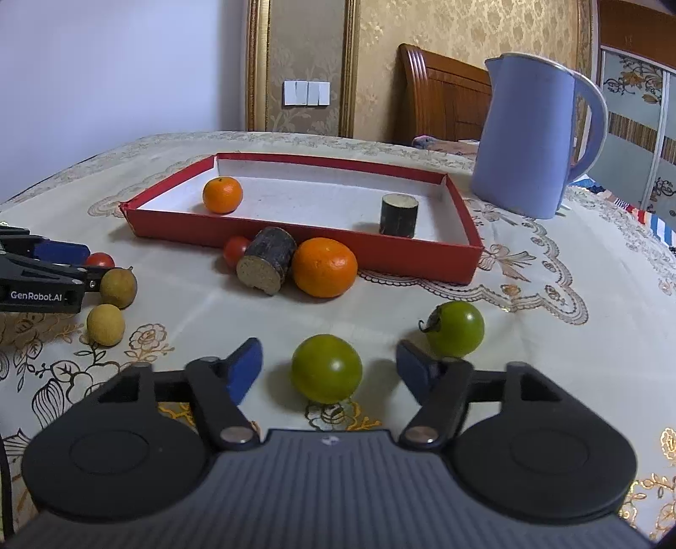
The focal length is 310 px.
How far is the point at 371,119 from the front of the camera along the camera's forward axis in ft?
3.914

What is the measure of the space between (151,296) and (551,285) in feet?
1.089

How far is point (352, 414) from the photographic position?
0.137m

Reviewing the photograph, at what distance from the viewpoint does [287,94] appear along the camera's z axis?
96.2 cm

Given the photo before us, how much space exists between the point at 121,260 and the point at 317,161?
0.865 ft

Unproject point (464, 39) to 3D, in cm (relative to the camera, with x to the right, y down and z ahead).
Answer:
(67.1, -115.0, 115.7)

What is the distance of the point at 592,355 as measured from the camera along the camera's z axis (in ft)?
0.535

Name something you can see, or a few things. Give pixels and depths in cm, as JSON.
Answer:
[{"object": "blue kettle", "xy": [532, 139], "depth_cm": 33.5}, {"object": "pale yellow longan", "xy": [106, 324], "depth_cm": 15.0}, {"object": "green tomato", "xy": [326, 368], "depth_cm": 12.0}]

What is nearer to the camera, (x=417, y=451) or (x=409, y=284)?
(x=417, y=451)

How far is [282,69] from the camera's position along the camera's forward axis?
911 mm

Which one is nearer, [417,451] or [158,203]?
[417,451]

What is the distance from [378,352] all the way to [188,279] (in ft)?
0.489

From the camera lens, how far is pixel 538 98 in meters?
0.307

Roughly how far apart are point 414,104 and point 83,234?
121.6 centimetres

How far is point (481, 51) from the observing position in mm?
1231

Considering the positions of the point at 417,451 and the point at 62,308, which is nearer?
the point at 417,451

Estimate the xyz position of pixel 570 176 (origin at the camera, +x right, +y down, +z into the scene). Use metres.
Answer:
(0.365, -0.141, 0.361)

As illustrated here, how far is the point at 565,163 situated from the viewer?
343 millimetres
